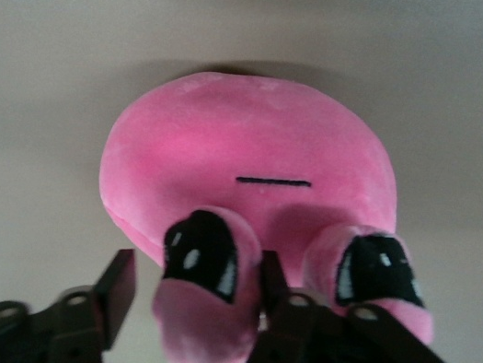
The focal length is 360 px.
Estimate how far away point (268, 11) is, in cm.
25.3
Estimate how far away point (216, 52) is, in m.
0.266
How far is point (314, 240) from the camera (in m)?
0.164
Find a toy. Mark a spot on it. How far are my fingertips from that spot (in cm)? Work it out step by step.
Where the fingertips would meet: at (196, 280), depth: about 16.4 cm
Toy: at (243, 152), depth: about 17.8 cm
Forward = object depth - fingertip depth = 17.8 - 16.4 = 1.4 cm
Right of the fingertips: about 2.2 cm
Down from the fingertips: about -5.9 cm
Straight-line distance = sqrt(forward^2 + right^2 + down^2) = sqrt(1.4^2 + 2.2^2 + (-5.9)^2) = 6.5 cm
